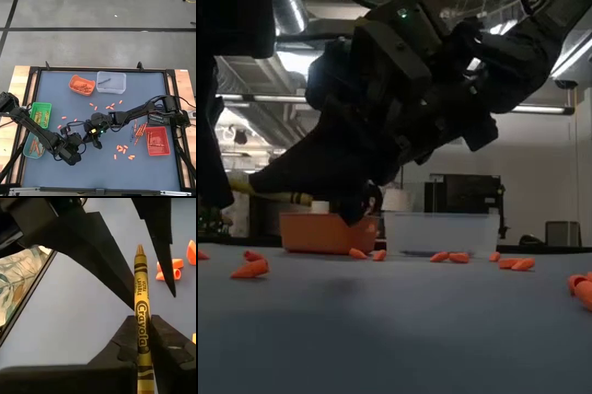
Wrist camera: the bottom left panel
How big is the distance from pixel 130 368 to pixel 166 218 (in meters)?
0.07

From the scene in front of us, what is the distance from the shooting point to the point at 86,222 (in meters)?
0.11

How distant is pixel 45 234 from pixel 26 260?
203.6cm

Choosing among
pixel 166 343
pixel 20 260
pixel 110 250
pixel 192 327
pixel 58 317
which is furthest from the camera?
pixel 20 260

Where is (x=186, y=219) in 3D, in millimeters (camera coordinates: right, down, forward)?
(106, -92, 222)

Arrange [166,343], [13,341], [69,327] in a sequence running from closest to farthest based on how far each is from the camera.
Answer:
[166,343] → [69,327] → [13,341]

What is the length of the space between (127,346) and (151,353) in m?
0.03

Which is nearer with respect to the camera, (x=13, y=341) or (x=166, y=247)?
(x=166, y=247)

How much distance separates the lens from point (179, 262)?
18.3 cm

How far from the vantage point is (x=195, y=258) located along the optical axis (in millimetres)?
173

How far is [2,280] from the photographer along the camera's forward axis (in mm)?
1954

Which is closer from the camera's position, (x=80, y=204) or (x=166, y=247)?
(x=166, y=247)

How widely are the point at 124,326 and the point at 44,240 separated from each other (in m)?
0.06

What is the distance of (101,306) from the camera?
8.53 inches

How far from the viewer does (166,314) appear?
0.545ft

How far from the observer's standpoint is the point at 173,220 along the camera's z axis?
23.4 centimetres

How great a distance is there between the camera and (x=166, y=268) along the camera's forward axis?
0.10m

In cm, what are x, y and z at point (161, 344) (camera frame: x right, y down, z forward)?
(2.5, 1.9, 7.3)

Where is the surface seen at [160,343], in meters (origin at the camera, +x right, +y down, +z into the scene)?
(0.025, 0.019, 0.075)

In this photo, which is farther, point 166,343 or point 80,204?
point 80,204

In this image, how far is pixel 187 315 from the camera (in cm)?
15.5

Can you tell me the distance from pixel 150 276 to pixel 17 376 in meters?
0.18

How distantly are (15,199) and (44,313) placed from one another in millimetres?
187
